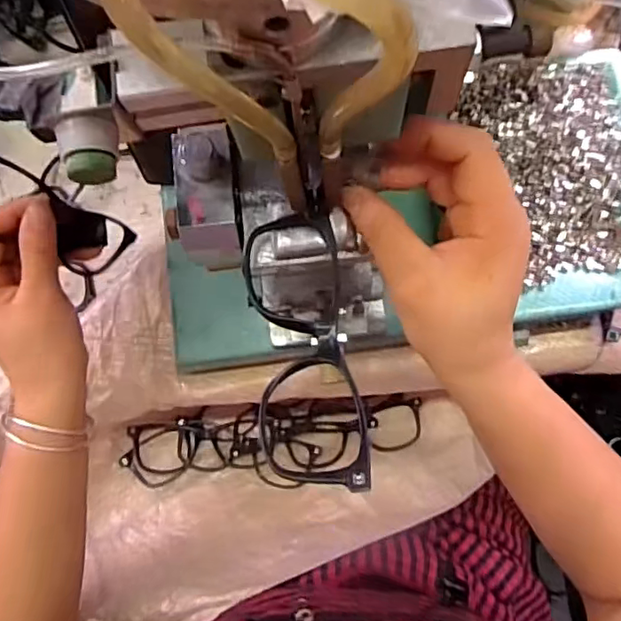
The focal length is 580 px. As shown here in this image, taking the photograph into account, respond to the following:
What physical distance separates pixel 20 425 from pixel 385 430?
32.4 cm

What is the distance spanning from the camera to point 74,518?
0.405m

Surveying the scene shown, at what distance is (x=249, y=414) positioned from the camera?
57.7 cm

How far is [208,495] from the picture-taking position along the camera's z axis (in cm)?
55.1

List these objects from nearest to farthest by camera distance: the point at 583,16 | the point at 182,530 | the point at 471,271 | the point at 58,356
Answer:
the point at 471,271 < the point at 58,356 < the point at 583,16 < the point at 182,530

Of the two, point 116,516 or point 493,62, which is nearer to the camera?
point 493,62

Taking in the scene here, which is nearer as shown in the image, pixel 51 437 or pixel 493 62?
pixel 51 437

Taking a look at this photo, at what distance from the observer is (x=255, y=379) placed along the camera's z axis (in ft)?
1.545

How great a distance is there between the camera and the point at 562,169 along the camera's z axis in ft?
1.328

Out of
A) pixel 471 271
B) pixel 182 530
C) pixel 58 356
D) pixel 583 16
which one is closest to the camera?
pixel 471 271

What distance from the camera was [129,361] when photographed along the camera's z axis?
1.540ft

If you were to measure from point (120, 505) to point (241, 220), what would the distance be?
1.191 feet

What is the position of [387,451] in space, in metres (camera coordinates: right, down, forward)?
(0.074, 0.136, 0.551)

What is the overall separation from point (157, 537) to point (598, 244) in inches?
17.43

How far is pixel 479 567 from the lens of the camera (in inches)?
19.90

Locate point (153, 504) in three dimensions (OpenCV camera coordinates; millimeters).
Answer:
(-148, 184, 545)

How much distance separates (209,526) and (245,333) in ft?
0.704

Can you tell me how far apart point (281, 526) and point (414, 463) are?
0.449 ft

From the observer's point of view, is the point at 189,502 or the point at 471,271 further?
the point at 189,502

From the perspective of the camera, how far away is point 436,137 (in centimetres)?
25.7

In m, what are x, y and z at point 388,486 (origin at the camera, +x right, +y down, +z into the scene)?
(0.072, 0.164, 0.537)

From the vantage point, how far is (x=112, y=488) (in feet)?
1.798

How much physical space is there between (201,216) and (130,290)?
0.667ft
